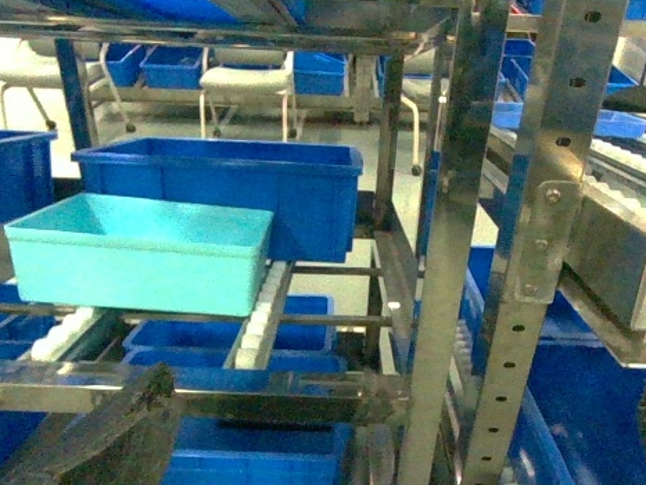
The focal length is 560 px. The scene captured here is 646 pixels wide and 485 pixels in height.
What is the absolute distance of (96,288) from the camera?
745 millimetres

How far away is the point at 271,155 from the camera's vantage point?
1272mm

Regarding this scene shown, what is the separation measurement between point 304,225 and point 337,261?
86mm

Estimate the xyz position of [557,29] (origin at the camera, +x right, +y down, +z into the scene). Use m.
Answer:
(0.184, -0.167, 0.427)

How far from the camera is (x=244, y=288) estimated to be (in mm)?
741

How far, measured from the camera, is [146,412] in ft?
0.29

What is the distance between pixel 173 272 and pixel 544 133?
1.589ft

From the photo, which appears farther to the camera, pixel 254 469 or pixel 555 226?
pixel 254 469

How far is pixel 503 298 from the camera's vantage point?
54.6 centimetres

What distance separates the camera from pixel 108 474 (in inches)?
3.12

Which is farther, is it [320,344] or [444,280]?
[320,344]

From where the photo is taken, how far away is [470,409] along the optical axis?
0.64 metres

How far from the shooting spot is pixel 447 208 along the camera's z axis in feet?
1.55

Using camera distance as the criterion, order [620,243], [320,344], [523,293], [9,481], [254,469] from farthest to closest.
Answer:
[320,344]
[254,469]
[523,293]
[620,243]
[9,481]

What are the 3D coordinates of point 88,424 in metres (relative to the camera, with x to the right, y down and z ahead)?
(-0.034, 0.026, 0.082)

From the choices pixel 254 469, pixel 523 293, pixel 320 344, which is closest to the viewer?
pixel 523 293

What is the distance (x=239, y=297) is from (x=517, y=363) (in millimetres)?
363

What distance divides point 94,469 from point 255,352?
1.934 ft

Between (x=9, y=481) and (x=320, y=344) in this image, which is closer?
(x=9, y=481)

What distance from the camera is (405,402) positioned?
58.2 centimetres

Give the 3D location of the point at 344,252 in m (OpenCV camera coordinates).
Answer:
(0.039, 0.019, 0.973)

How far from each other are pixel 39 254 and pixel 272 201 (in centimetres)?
36.6

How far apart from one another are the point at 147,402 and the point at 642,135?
119.4cm
